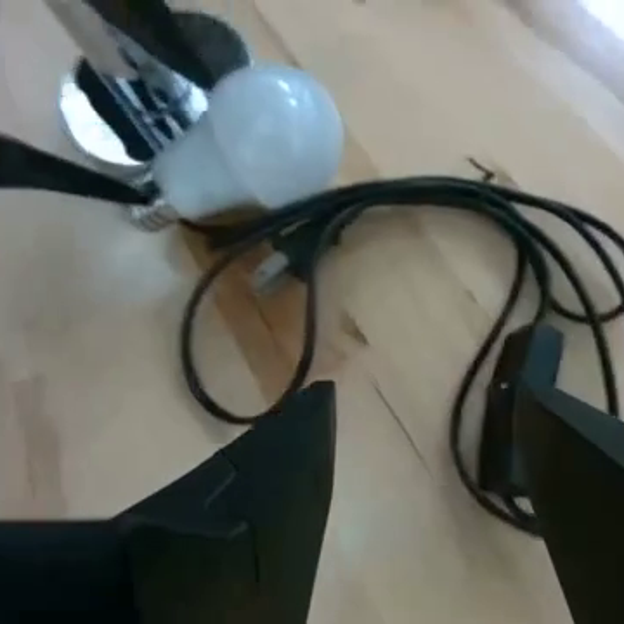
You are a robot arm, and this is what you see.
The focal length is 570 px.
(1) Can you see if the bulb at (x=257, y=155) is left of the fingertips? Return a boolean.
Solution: True
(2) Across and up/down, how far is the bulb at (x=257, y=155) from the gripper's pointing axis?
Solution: Left by 6.2 centimeters, then up by 3.4 centimeters
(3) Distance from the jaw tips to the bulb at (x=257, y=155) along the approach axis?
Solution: Roughly 13.0 centimeters
